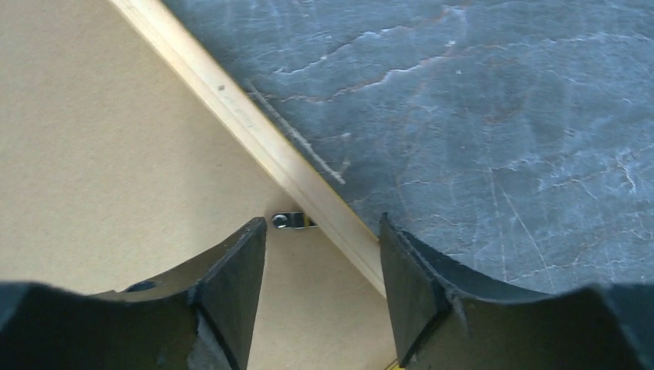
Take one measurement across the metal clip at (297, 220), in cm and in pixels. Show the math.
Real size ≈ 2.0 cm
Edge pixels: (271, 220), (312, 220)
Size in the image = 312 - 271 = 41 px
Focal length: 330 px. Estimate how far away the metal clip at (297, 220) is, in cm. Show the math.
Depth = focal length · real size / size in the image = 330 · 2.0 / 41 = 16.1 cm
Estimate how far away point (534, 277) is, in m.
0.172
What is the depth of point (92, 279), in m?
0.166
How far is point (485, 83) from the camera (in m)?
0.165
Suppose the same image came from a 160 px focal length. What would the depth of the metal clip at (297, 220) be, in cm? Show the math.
Depth = focal length · real size / size in the image = 160 · 2.0 / 41 = 7.8 cm
